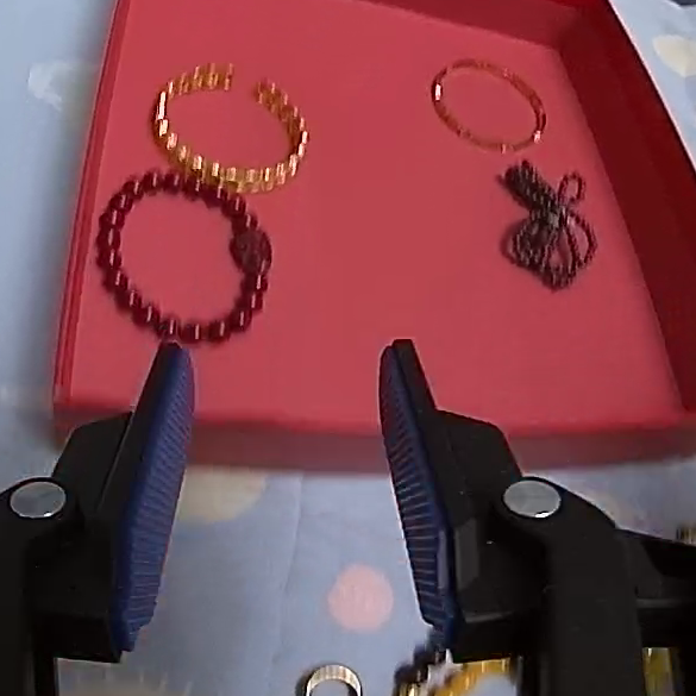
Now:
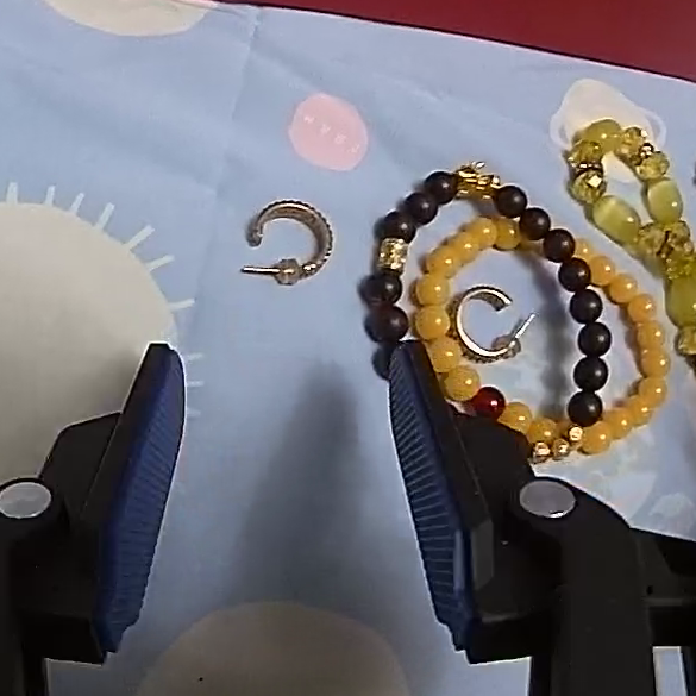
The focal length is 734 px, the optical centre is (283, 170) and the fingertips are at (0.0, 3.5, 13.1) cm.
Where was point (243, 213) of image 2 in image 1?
[293, 676]
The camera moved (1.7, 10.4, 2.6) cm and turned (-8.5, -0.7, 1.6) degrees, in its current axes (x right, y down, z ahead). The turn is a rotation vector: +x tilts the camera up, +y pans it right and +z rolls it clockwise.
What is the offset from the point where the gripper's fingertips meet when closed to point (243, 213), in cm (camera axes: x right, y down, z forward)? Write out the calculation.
Match in image 1: (293, 676)
Lens distortion: too large to triangulate
Depth by eye ≈ 16.0 cm
Right of the camera = (x - centre x) · depth / focal length = (243 - 283) · 16.0 / 734 = -0.9 cm
Down from the camera = (y - centre y) · depth / focal length = (213 - 170) · 16.0 / 734 = 0.9 cm
Offset = (right, down, depth) - fingertips = (-0.9, 0.9, 16.0) - (0.0, 3.5, 13.1) = (-0.9, -2.6, 2.9) cm
Between the fingers? no
